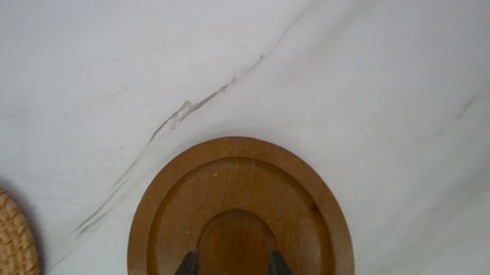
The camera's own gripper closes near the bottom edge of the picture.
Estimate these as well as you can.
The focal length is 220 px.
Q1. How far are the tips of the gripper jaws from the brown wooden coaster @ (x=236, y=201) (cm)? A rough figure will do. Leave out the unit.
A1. 3

